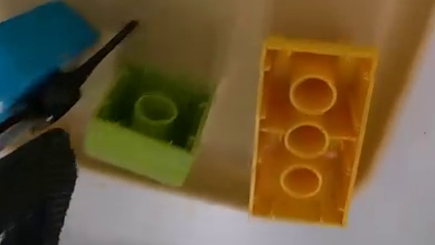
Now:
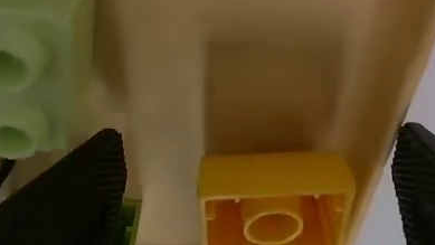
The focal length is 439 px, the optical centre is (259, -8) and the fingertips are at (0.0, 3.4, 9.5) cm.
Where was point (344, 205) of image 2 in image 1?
[371, 73]
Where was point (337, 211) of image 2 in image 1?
[364, 80]
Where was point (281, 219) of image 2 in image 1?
[320, 88]
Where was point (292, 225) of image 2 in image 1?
[328, 95]
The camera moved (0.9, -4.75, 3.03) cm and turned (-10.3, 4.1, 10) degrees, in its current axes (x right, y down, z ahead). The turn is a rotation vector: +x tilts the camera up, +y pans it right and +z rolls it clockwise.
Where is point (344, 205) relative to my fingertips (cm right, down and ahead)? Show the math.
Match in image 1: (371, 73)
Lens distortion: small
Without the rotation = (371, 73) rotated by (10.3, -4.1, -10) degrees = (342, -24)
Parallax in y = -24 - 205 = -229 px
Pixels from centre = -24 - (-8) = -16 px
Depth = (focal length * move down - pixels from centre * move ahead) / parallax = (439 * (-4.75) - (-16) * 3.03) / (-229) = (-2085.25 - (-48.48)) / (-229) = -2036.77 / (-229) = 8.9 cm
Right of the camera = (x - centre x) * depth / focal length = (344 - 259) * 8.9 / 439 = 1.7 cm
Down from the camera = (y - centre y) * depth / focal length = (205 - (-8)) * 8.9 / 439 = 4.3 cm
Offset = (right, down, depth) - fingertips = (1.7, 4.3, 8.9) - (0.0, 3.4, 9.5) = (1.7, 0.9, -0.6) cm
Is that point where the fingertips would close? yes
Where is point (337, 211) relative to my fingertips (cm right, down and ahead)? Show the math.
Match in image 1: (364, 80)
Lens distortion: small
Without the rotation = (364, 80) rotated by (10.3, -4.1, -10) degrees = (336, -17)
Parallax in y = -17 - 211 = -228 px
Pixels from centre = -17 - (-8) = -9 px
Depth = (focal length * move down - pixels from centre * move ahead) / parallax = (439 * (-4.75) - (-9) * 3.03) / (-228) = (-2085.25 - (-27.27)) / (-228) = -2057.98 / (-228) = 9.0 cm
Right of the camera = (x - centre x) * depth / focal length = (337 - 259) * 9.0 / 439 = 1.6 cm
Down from the camera = (y - centre y) * depth / focal length = (211 - (-8)) * 9.0 / 439 = 4.5 cm
Offset = (right, down, depth) - fingertips = (1.6, 4.5, 9.0) - (0.0, 3.4, 9.5) = (1.6, 1.1, -0.5) cm
Is that point where the fingertips would close? yes
